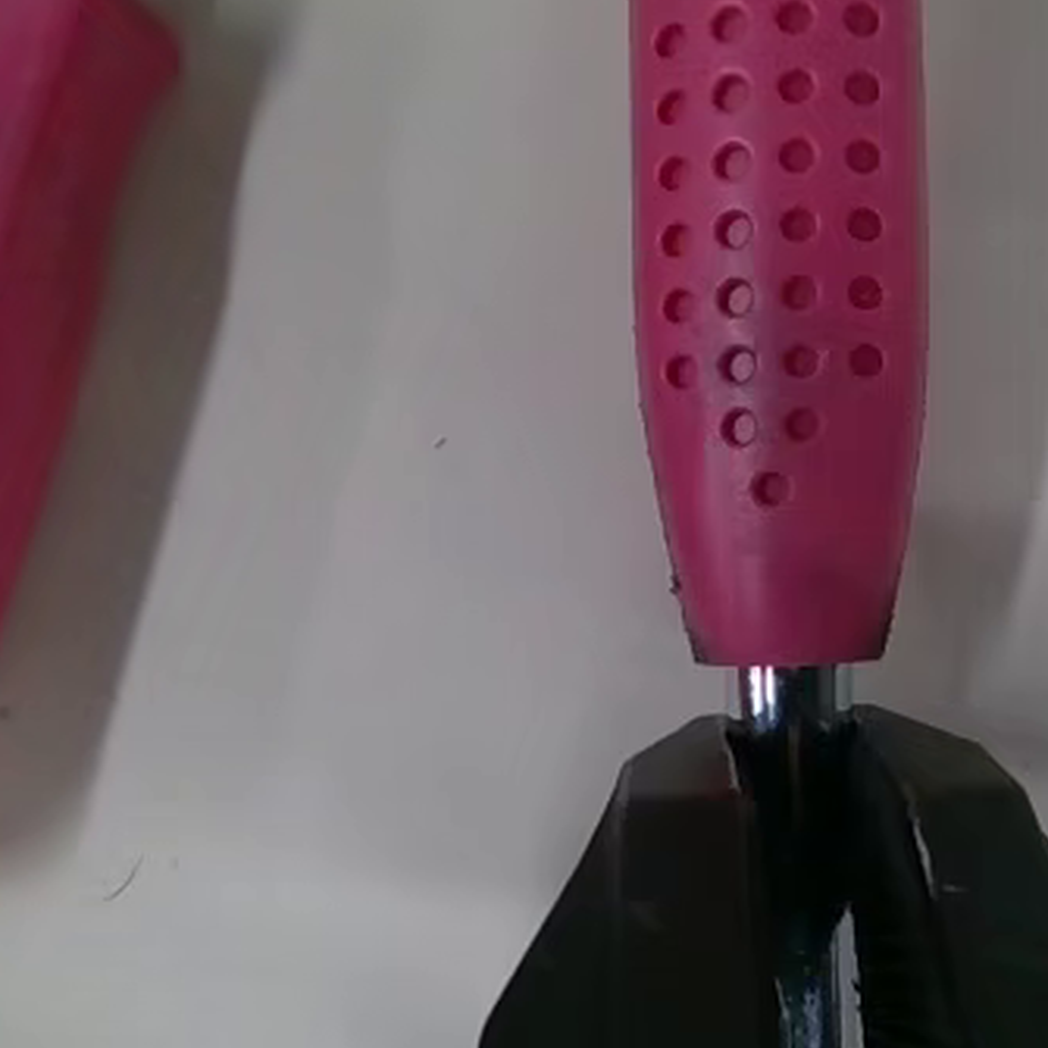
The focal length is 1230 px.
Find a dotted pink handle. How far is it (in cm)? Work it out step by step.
Location: (774, 7)
Edges: (641, 284), (922, 278)
Apparent size = sqrt((922 - 641)^2 + (284 - 278)^2) = 281 px
Actual size ≈ 2.0 cm
Distance = focal length * actual size / apparent size = 1230 * 2.0 / 281 = 8.8 cm
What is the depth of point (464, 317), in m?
0.103
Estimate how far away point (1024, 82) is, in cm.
9.8
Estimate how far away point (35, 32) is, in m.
0.098
